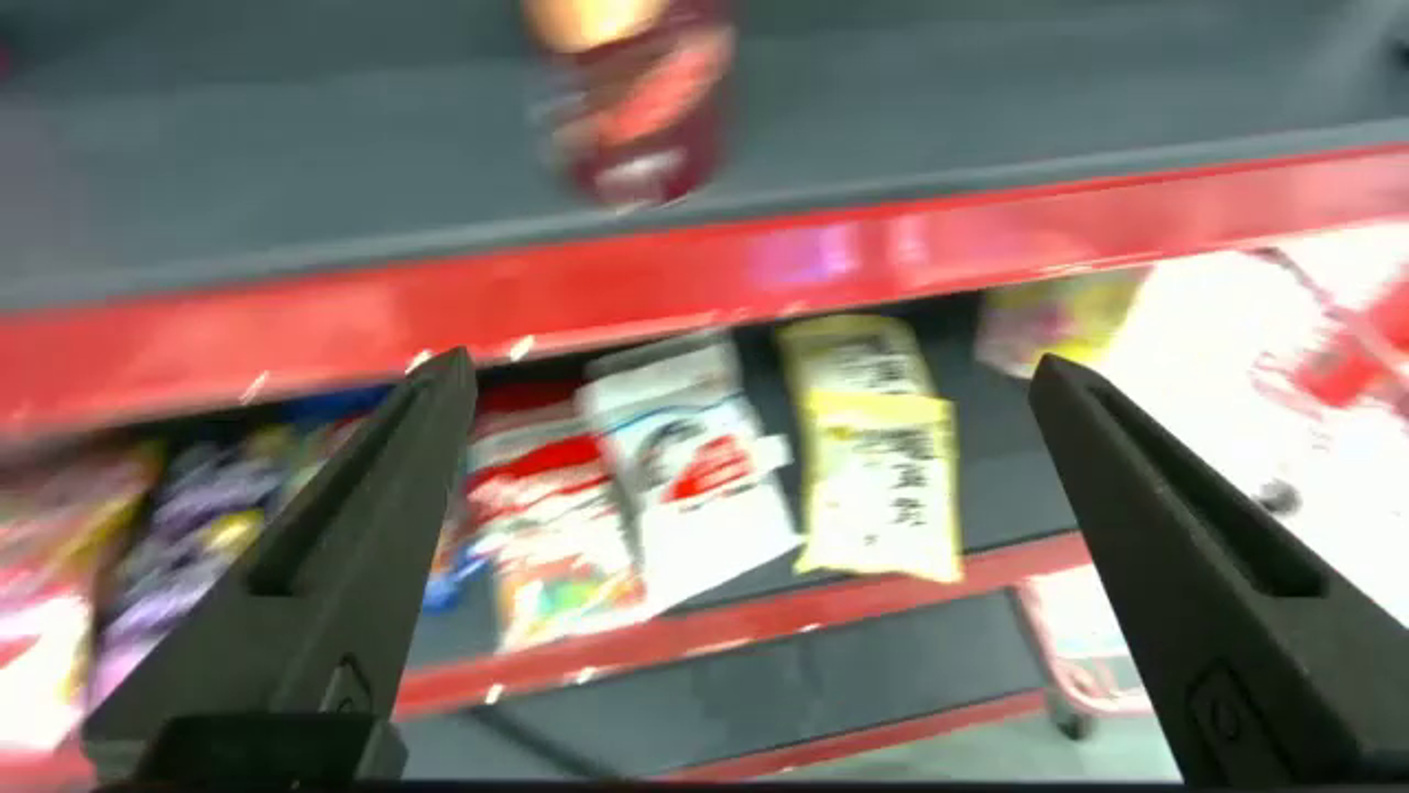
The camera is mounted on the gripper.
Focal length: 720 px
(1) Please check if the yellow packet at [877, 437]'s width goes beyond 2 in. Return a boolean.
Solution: true
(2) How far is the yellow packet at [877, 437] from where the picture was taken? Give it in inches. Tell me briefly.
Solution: Close to 26.8 in.
